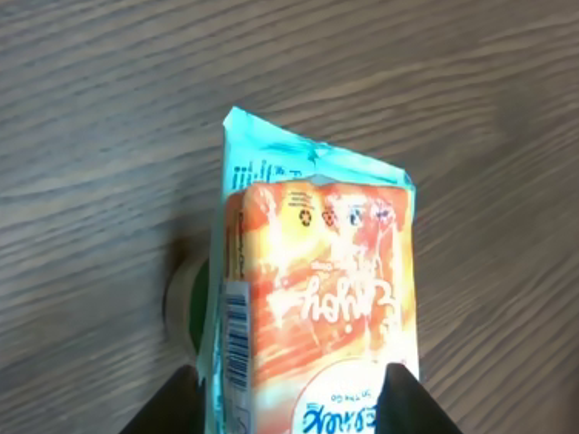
Is the snack packet at (321, 307) in front of pixel (485, 425), as seen from the camera? Answer yes or no.

yes

Range to pixel (542, 208)?

0.353 meters

What's the z-distance of pixel (544, 274) from the camera?

0.346 meters

Estimate the distance between the camera and pixel (45, 370).

0.225 meters

What's the 3D distance pixel (544, 274) to the snack packet at (321, 307)?

0.268 meters

